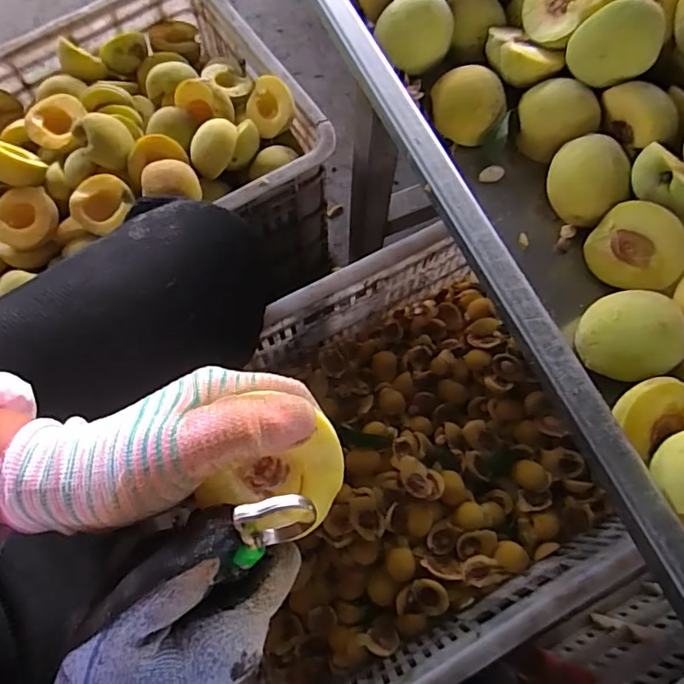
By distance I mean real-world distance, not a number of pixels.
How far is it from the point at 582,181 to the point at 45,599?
449 mm

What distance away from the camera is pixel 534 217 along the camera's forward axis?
41.0cm

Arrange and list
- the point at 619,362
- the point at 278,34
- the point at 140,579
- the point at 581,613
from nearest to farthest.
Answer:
the point at 140,579
the point at 619,362
the point at 581,613
the point at 278,34

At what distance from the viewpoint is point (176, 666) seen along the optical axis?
0.199 m

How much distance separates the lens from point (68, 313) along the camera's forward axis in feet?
1.191

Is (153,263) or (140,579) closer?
(140,579)

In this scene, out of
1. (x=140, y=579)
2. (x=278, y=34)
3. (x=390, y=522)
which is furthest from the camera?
(x=278, y=34)

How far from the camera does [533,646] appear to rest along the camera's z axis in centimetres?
63.0

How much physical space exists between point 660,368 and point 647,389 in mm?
26

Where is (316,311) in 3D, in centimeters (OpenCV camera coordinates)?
(-2.6, -3.1, 53.3)

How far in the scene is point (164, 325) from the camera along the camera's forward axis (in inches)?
14.88

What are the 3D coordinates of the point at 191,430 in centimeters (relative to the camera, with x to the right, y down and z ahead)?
(-6.1, 3.5, 20.5)

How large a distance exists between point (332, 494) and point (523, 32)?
404 mm

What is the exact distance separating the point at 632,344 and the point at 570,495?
276 mm

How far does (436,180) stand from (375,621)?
0.423 m

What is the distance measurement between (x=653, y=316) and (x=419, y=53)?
27.1 centimetres

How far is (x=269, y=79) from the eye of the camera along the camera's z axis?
1.921 ft

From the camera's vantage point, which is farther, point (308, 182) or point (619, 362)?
point (308, 182)

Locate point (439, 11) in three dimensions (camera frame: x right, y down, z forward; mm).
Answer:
(76, -259, 417)

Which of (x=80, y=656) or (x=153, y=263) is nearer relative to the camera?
(x=80, y=656)

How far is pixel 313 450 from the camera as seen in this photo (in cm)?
22.9

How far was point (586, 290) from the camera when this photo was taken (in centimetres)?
39.5

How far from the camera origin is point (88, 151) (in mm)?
545
